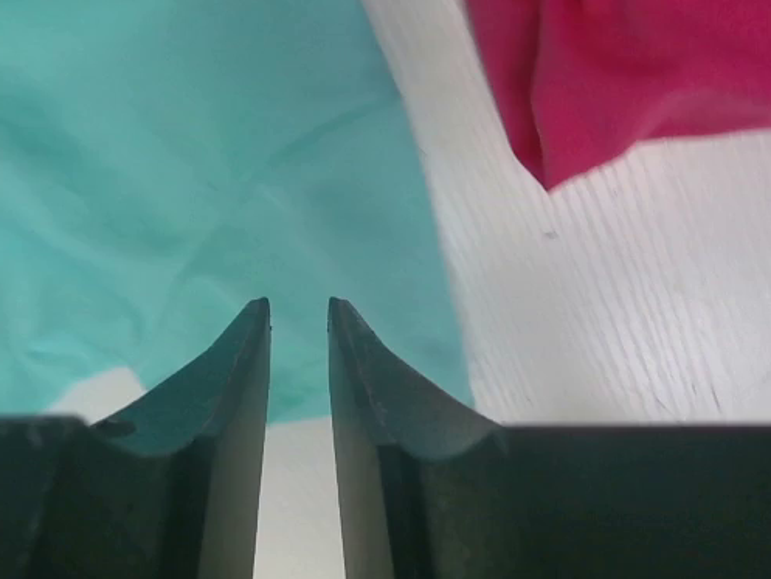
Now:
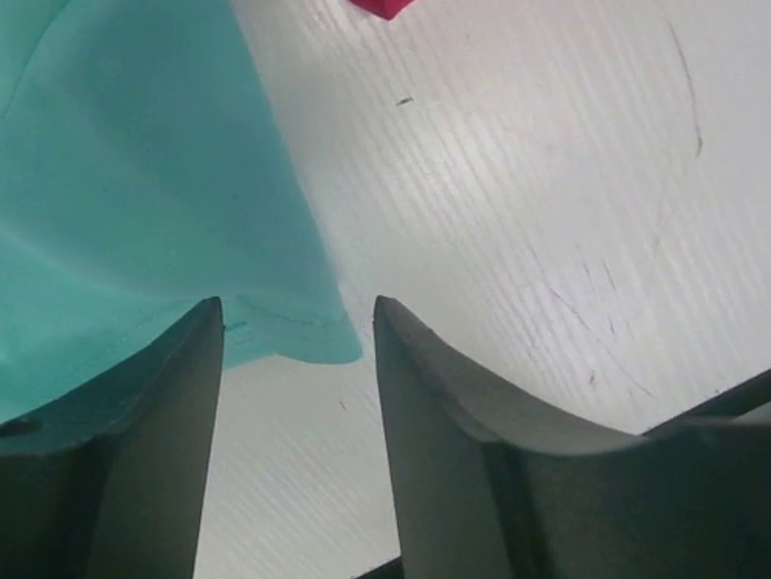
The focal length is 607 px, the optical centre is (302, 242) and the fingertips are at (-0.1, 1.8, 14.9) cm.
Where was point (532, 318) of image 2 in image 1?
[635, 416]
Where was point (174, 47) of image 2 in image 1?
[370, 183]
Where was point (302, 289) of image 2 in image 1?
[438, 362]
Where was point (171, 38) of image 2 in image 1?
[369, 176]
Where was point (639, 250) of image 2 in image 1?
[748, 380]
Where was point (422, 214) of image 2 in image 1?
[550, 322]
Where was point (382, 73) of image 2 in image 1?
[535, 216]
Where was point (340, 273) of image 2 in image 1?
[471, 356]
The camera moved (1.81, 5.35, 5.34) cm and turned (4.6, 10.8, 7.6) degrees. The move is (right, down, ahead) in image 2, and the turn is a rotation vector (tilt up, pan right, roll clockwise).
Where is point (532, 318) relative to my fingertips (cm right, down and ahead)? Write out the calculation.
Same point in image 1: (635, 416)
Lens distortion: small
Corrected for the turn = (635, 416) rotated by (-4.6, -10.8, -7.6) degrees = (526, 417)
Disparity in y = 417 - 318 = 99 px
Pixels from centre = 417 - 242 = 175 px
Depth = (focal length * move down - pixels from centre * move ahead) / disparity = (607 * 5.35 - 175 * 5.34) / 99 = (3247.45 - 934.5) / 99 = 2312.95 / 99 = 23.4 cm
Right of the camera = (x - centre x) * depth / focal length = (532 - 302) * 23.4 / 607 = 8.9 cm
Down from the camera = (y - centre y) * depth / focal length = (318 - 242) * 23.4 / 607 = 2.9 cm
Offset = (right, down, depth) - fingertips = (8.9, 2.9, 23.4) - (-0.1, 1.8, 14.9) = (9.0, 1.1, 8.5) cm
Between the fingers? no
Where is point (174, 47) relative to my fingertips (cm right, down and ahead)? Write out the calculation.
Same point in image 1: (370, 183)
Lens distortion: small
Corrected for the turn = (370, 183) rotated by (-4.6, -10.8, -7.6) degrees = (250, 231)
Disparity in y = 231 - 47 = 184 px
Pixels from centre = 231 - 242 = -11 px
Depth = (focal length * move down - pixels from centre * move ahead) / disparity = (607 * 5.35 - (-11) * 5.34) / 184 = (3247.45 - (-58.74)) / 184 = 3306.19 / 184 = 18.0 cm
Right of the camera = (x - centre x) * depth / focal length = (174 - 302) * 18.0 / 607 = -3.8 cm
Down from the camera = (y - centre y) * depth / focal length = (47 - 242) * 18.0 / 607 = -5.8 cm
Offset = (right, down, depth) - fingertips = (-3.8, -5.8, 18.0) - (-0.1, 1.8, 14.9) = (-3.7, -7.6, 3.1) cm
Between the fingers? no
